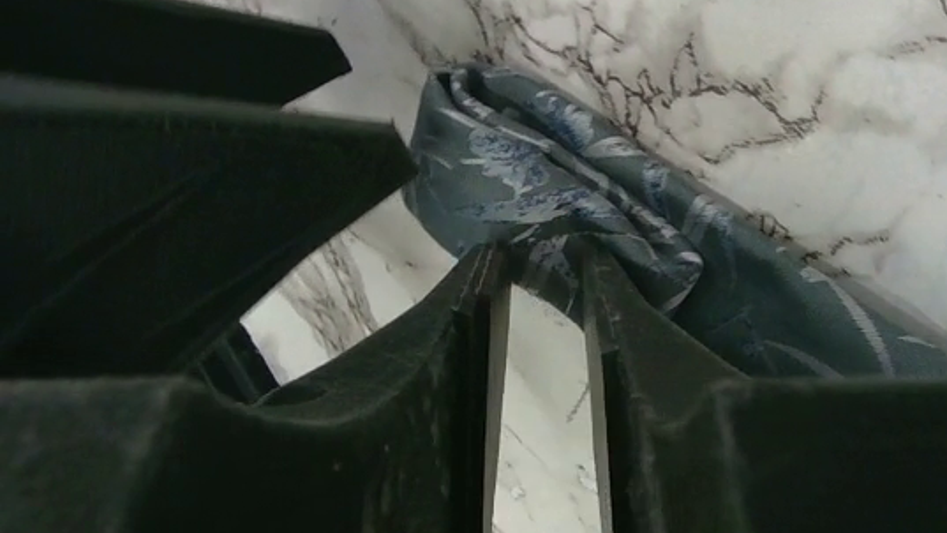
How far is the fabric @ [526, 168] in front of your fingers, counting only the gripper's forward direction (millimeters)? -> 16 millimeters or so.
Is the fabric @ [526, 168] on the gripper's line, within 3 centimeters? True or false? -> true
